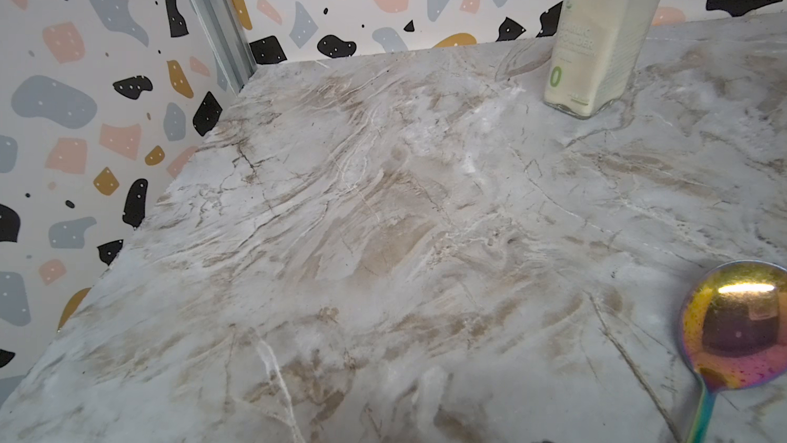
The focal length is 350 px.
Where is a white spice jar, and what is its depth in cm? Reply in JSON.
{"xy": [605, 32], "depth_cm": 21.9}
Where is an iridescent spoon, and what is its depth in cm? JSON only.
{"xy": [747, 327], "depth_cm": 14.5}
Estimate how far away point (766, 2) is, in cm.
30.2
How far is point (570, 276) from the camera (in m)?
0.191
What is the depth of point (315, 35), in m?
0.429
